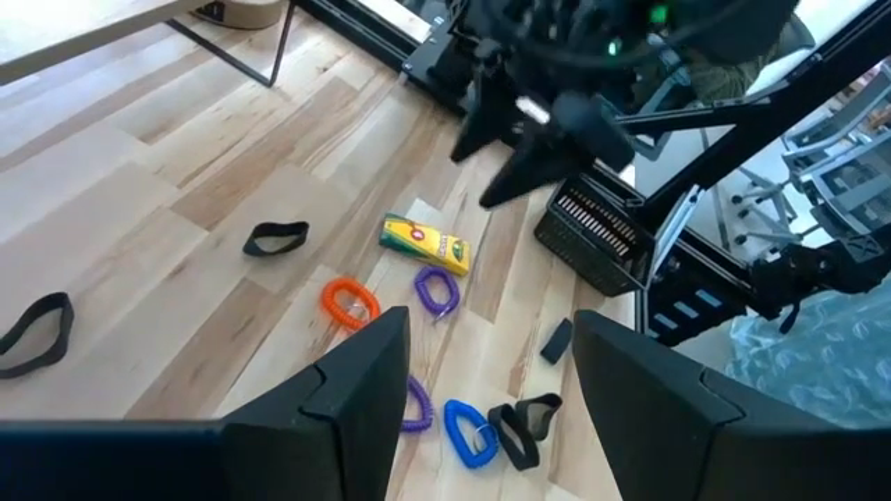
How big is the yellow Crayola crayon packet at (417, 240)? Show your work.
Real span ≈ 9.7 cm
Edge pixels: (383, 227), (470, 261)
Span in the image = √((470 − 383)² + (261 − 227)²) = 93 px
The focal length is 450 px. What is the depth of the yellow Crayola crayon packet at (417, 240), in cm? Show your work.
Distance = focal length × real span / span in the image = 450 × 9.7 / 93 = 46.9 cm
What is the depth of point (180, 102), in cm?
43.8
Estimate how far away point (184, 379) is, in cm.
30.7
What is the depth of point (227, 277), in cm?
36.1
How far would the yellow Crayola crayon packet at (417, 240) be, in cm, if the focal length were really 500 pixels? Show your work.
Distance = focal length × real span / span in the image = 500 × 9.7 / 93 = 52.2 cm
